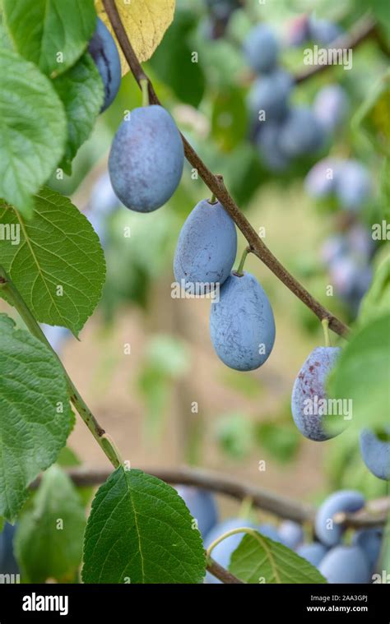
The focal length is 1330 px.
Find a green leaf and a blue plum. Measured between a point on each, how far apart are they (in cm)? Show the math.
Green leaf: pixel (140, 534), depth ≈ 53.1 cm
Blue plum: pixel (146, 159), depth ≈ 48.8 cm
Gap in the image plane ≈ 14.5 cm
Depth gap = 53.1 − 48.8 = 4.3 cm
Straight-line distance = √(gap in the image plane² + depth gap²) = √(14.5² + 4.3²) = 15.1 cm
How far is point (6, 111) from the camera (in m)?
0.454
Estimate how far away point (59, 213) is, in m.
0.514
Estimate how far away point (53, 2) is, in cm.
47.8
